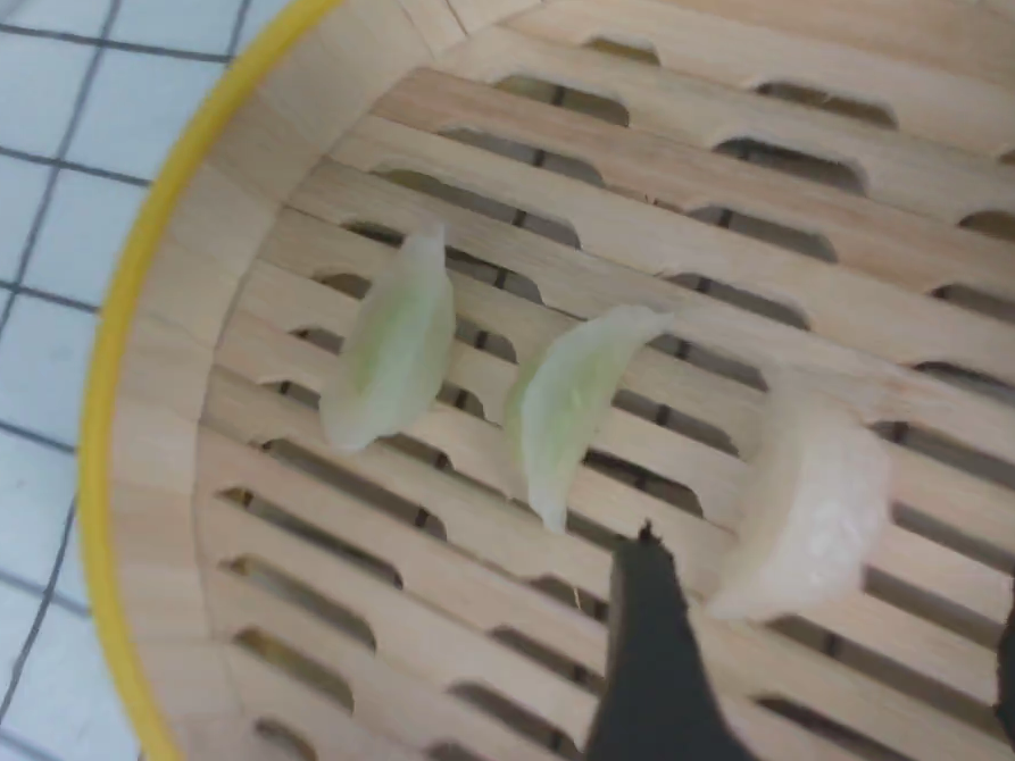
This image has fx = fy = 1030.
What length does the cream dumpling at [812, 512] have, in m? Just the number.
0.043
